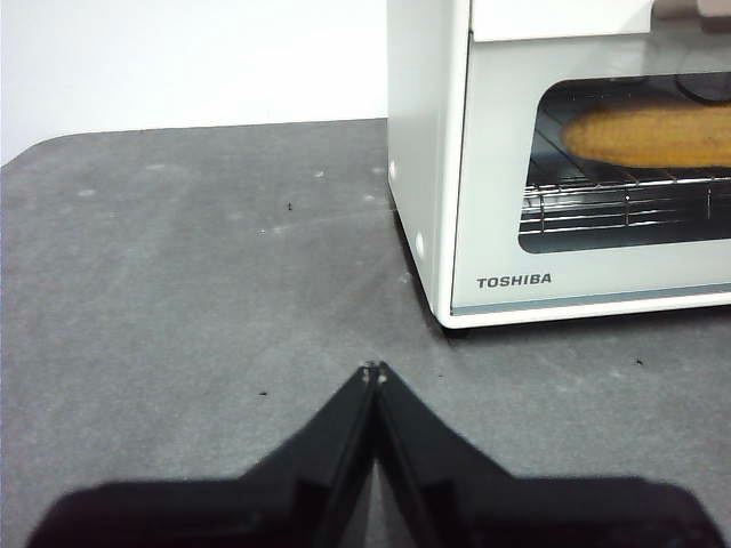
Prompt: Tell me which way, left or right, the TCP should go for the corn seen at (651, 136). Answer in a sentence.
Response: Horizontally, the corn seen at (651, 136) is offset from the gripper to the right.

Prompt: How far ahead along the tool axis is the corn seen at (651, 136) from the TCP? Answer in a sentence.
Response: The approach-axis offset between the TCP and the corn seen at (651, 136) is 0.141 m.

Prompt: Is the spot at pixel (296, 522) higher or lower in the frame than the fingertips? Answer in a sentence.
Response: The spot at pixel (296, 522) is lower in the frame.

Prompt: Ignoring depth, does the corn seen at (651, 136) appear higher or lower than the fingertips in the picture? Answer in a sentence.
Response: In the picture, the corn seen at (651, 136) appears higher than the fingertips.

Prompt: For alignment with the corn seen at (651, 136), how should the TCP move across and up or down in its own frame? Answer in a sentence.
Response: The sideways and vertical offset from the gripper's axis to the corn seen at (651, 136) is 0.126 m right and 0.047 m up.

